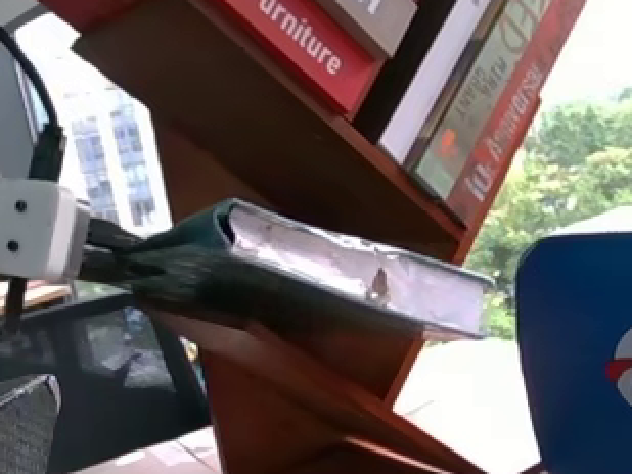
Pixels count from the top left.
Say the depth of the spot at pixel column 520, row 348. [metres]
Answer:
Depth: 0.457 m.
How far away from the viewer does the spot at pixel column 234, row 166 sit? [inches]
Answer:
The depth is 20.6 in.
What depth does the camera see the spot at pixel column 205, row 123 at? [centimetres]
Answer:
The spot at pixel column 205, row 123 sits about 48.6 cm away.
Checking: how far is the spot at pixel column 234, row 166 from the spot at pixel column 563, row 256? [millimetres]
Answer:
Estimated: 213 mm.
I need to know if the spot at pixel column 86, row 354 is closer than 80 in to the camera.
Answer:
yes
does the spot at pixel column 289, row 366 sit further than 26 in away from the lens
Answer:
no
